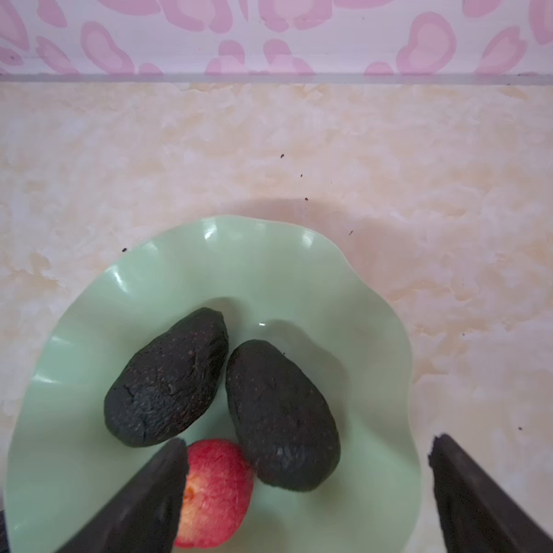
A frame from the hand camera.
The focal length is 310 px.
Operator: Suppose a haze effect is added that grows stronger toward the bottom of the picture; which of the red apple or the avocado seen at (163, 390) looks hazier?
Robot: the red apple
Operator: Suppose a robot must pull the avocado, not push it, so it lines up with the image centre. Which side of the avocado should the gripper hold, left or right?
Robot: right
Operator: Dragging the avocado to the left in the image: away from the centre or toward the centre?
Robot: away from the centre
